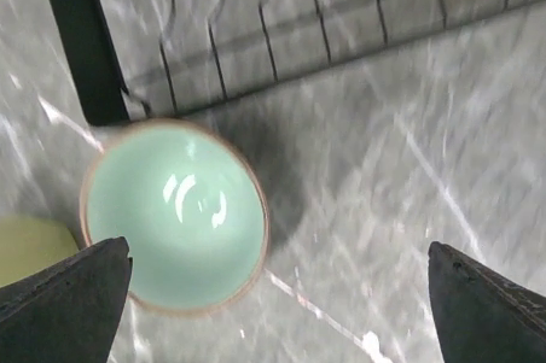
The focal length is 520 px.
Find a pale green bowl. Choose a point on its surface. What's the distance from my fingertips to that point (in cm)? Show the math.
Where the fingertips would meet: at (275, 253), depth ~ 14.9 cm
Pale green bowl: at (172, 194), depth ~ 34.7 cm
Ahead = object depth - fingertip depth = 34.7 - 14.9 = 19.8 cm
Right of the fingertips ~ -7.7 cm
Down from the fingertips ~ -1.6 cm
Straight-line distance = sqrt(ahead**2 + right**2 + down**2) = sqrt(19.8**2 + (-7.7)**2 + (-1.6)**2) = 21.3 cm
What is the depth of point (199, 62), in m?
0.361
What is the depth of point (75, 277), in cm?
11.4
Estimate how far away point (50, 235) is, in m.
0.370
